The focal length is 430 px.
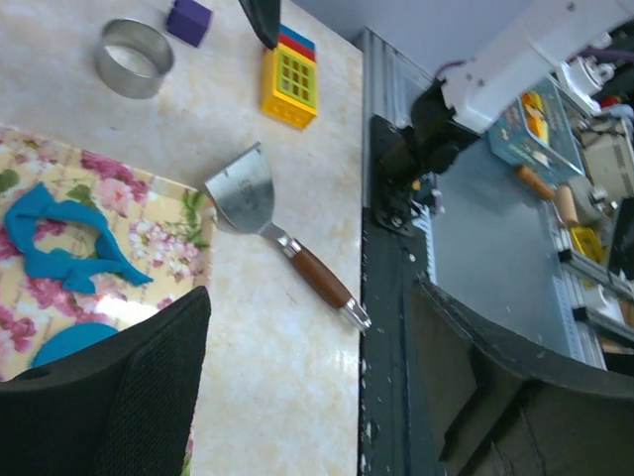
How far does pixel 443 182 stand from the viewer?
71.0cm

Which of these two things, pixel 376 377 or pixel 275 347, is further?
pixel 376 377

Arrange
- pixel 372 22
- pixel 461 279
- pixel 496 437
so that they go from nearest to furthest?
pixel 496 437 < pixel 461 279 < pixel 372 22

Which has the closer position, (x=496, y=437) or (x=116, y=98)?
(x=496, y=437)

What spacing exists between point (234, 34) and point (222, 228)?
284 millimetres

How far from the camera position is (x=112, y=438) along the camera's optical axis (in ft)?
0.250

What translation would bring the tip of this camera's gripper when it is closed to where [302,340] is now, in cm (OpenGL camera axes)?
(-1.4, -8.3, -28.1)

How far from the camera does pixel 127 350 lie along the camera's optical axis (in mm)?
87

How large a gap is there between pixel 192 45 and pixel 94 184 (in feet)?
0.759

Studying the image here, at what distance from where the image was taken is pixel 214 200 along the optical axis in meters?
0.404

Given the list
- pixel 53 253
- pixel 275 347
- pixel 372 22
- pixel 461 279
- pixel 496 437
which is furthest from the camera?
pixel 372 22

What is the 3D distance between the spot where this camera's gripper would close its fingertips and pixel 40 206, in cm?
27.0

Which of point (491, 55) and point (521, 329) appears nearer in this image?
point (491, 55)

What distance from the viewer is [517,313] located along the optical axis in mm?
687

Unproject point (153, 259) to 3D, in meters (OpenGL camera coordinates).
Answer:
(-0.140, -0.018, -0.365)

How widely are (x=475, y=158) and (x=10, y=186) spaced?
2.437 ft

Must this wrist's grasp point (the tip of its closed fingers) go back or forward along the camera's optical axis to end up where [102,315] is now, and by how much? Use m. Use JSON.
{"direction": "forward", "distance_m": 0.173}

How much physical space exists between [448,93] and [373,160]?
0.481ft

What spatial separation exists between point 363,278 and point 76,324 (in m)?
0.311

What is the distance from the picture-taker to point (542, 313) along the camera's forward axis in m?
0.736

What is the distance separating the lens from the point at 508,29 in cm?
44.2

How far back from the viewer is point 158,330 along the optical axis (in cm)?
10.0

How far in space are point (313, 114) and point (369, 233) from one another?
0.539ft

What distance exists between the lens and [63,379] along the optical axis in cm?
6.8

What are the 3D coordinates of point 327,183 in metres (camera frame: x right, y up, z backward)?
(0.013, 0.069, -0.547)

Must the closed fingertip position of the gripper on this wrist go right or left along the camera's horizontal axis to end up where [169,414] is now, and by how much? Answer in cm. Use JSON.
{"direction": "left", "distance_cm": 3.6}

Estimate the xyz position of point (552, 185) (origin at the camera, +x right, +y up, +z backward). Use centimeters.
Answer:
(50.7, 11.2, -92.0)
